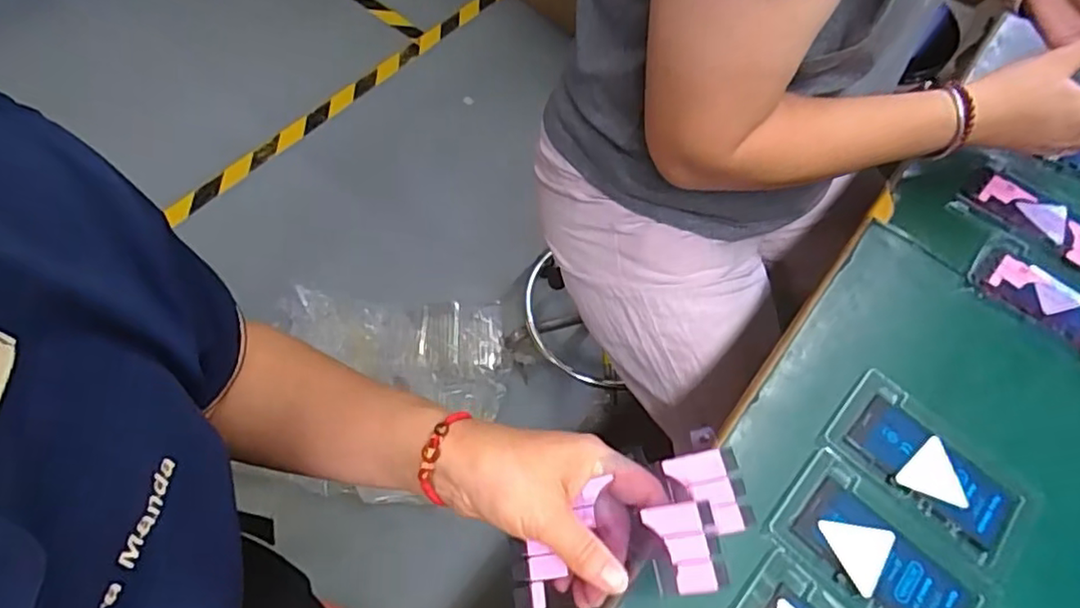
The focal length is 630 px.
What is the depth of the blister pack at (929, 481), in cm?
41.6
